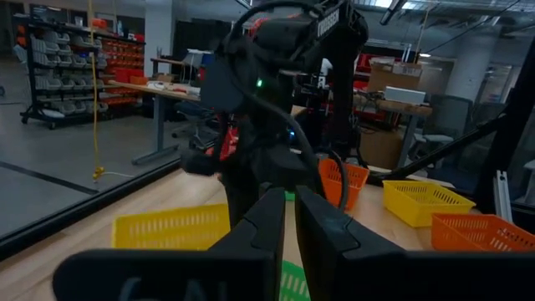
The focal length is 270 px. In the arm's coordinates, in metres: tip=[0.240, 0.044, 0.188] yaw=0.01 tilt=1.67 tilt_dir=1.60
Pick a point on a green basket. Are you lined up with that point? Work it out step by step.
Green basket: at (294, 288)
Where the gripper would land if lowered straight down: below the picture
Error right in the picture ~ 0.043 m
Error up in the picture ~ 0.144 m
Picture right, in the arm's axes = (cos(yaw), sin(yaw)) = (cos(0.01), sin(0.01)) = (1.000, 0.010)
Picture up, in the arm's axes = (-sin(yaw), cos(yaw)) = (-0.010, 1.000)
Move = error right * picture right + error up * picture up = 0.043 * (1.000, 0.010) + 0.144 * (-0.010, 1.000) = (0.042, 0.144) m
Goal = tip + move = (0.240, 0.044) + (0.042, 0.144) = (0.282, 0.188) m
Distance to move = sqrt(0.042**2 + 0.144**2) = 0.150 m
Lined up (within 0.02 m)? 0.150 >= 0.02, so no
